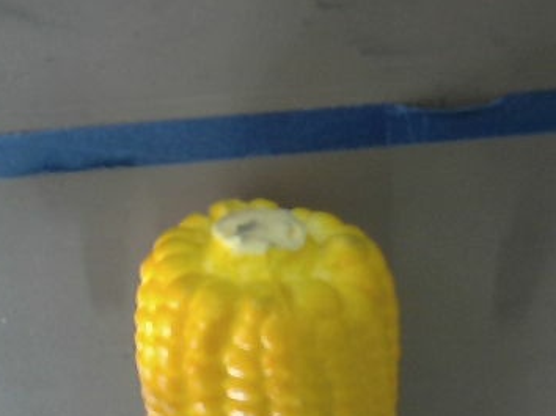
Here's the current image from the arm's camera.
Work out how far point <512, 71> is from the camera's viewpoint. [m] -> 0.15 metres.
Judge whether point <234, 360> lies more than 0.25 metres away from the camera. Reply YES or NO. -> NO.
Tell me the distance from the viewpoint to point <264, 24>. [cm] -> 14 centimetres.
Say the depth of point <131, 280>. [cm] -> 17 centimetres.
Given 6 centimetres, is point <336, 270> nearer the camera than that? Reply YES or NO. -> NO.
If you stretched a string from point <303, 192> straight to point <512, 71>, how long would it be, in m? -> 0.05 metres.
